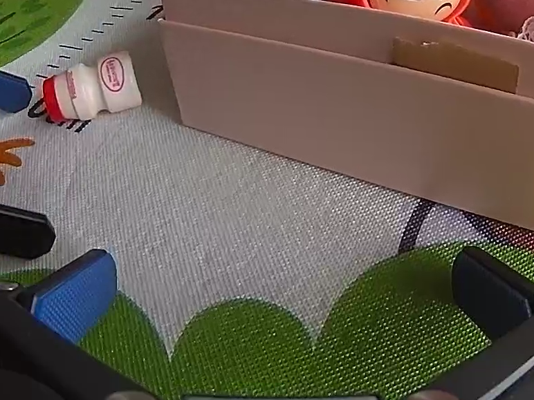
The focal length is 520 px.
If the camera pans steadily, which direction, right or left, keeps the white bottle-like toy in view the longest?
left
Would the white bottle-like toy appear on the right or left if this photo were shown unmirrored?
left
